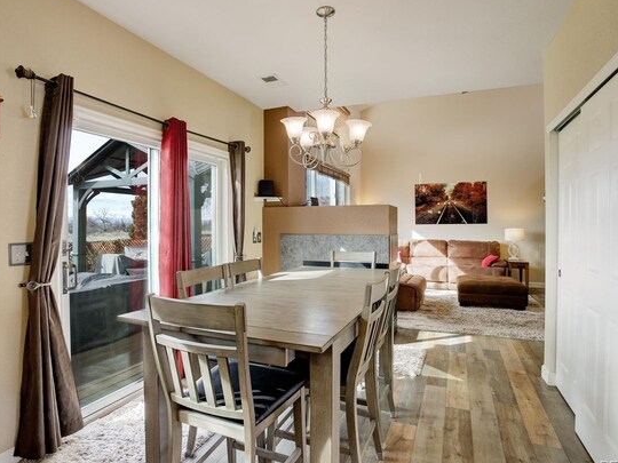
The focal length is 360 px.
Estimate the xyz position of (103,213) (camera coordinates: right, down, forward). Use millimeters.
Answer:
(-1488, -133, 2571)

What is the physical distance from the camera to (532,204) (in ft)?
23.0

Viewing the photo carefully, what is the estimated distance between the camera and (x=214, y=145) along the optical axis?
11.8 ft

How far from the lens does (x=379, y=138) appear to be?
26.6 feet

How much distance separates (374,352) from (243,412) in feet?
2.77

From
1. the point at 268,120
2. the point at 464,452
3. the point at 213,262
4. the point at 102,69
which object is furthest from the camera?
the point at 268,120

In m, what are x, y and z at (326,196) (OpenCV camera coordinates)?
(0.33, -0.66, 6.56)

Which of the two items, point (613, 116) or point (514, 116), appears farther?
point (514, 116)

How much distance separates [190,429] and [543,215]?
23.9ft

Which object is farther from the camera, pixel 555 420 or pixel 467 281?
pixel 467 281

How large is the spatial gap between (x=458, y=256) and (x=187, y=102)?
19.0ft

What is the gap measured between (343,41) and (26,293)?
2.72 meters

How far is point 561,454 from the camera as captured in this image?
6.45 ft

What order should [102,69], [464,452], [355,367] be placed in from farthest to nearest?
[102,69]
[464,452]
[355,367]

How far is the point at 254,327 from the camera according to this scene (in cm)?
145

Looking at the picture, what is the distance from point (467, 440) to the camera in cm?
210

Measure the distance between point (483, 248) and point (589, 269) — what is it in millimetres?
5145

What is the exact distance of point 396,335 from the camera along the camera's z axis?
4.11 m

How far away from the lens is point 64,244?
220cm

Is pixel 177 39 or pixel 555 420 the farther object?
pixel 177 39

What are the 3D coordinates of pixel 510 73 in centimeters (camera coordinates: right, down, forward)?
(191, -149, 336)

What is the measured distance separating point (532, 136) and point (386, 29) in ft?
19.2

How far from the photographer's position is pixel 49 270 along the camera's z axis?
2003mm
